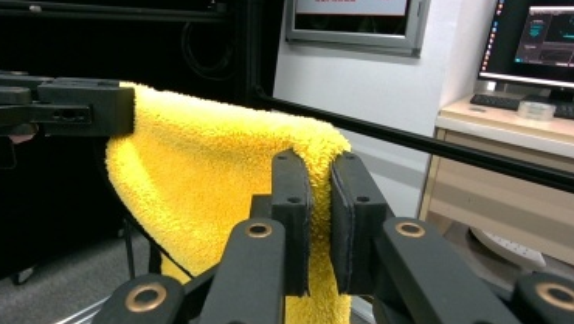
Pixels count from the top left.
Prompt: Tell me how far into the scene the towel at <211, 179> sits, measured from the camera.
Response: 14.8 cm.

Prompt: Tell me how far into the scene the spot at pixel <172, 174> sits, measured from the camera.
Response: 16.4 cm.

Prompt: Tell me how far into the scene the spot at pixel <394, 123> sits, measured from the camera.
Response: 132.5 cm.

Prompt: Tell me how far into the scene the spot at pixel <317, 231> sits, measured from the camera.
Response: 9.8 cm.

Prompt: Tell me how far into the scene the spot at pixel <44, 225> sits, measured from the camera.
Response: 130.2 cm.

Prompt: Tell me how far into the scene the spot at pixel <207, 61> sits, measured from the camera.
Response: 142.4 cm.

